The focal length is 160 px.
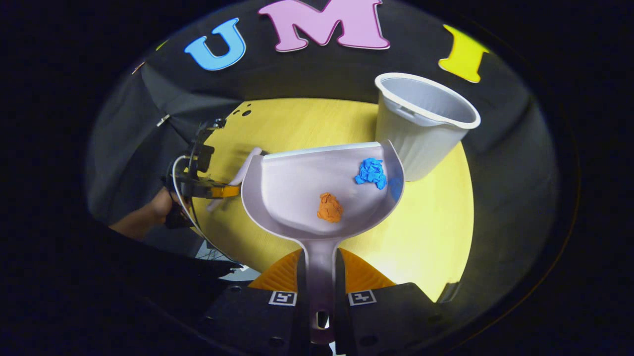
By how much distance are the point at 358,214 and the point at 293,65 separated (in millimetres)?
488

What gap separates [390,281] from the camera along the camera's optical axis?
0.08m

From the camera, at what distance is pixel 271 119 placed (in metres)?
0.54

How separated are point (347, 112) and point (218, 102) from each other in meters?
0.57

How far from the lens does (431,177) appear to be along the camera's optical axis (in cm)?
34.2

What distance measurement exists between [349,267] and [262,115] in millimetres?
641

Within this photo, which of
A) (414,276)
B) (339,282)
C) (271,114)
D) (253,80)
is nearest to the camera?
(339,282)

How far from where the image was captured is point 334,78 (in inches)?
15.34

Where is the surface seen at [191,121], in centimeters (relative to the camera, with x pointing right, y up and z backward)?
(-58.1, 31.6, -50.2)

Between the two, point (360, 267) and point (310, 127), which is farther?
point (310, 127)

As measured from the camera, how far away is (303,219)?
0.18 metres

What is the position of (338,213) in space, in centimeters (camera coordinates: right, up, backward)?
(2.3, -4.1, -17.6)

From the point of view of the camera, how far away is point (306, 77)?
1.313 ft

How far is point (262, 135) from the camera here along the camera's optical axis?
1.667 feet

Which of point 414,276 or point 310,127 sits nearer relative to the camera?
point 414,276

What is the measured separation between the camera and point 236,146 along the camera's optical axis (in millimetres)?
519

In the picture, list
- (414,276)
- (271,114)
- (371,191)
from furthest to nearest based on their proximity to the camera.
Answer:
(271,114) → (414,276) → (371,191)

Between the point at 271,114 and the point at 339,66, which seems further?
the point at 271,114

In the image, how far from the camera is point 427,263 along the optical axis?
25.6 cm

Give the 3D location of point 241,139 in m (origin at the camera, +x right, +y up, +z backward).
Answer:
(-0.287, 0.183, -0.531)

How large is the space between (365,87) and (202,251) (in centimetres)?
175.1

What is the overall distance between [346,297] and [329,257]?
0.170 ft

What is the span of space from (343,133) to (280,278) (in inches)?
17.63
